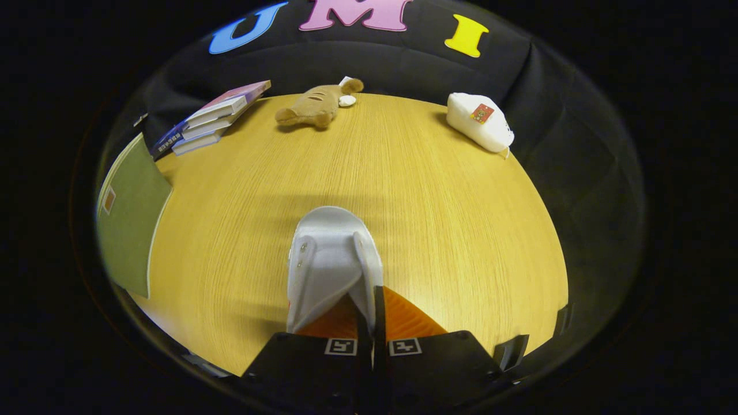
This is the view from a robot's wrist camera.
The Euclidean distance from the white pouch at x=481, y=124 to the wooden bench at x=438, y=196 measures 0.225 m.
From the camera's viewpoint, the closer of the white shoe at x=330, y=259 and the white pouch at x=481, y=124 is the white shoe.
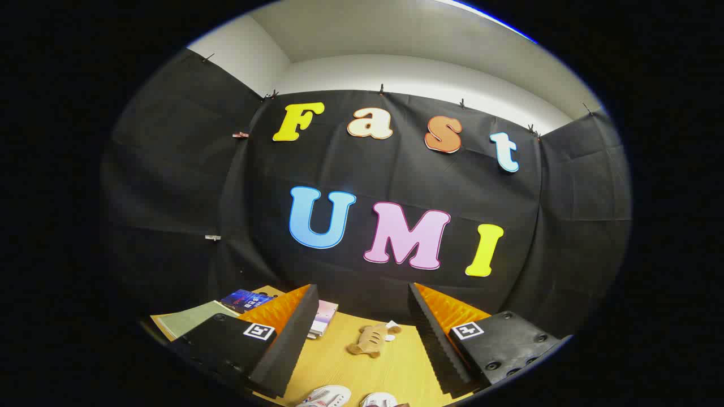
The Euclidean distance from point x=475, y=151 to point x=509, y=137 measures 0.308 m.
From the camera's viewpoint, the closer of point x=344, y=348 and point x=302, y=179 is point x=344, y=348.
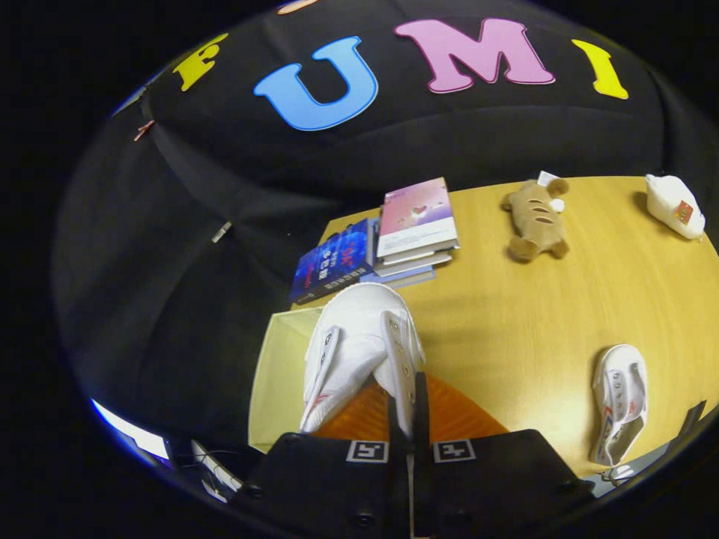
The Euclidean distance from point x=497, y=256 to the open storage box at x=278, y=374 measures 0.487 m.
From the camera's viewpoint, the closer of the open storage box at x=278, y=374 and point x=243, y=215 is the open storage box at x=278, y=374.
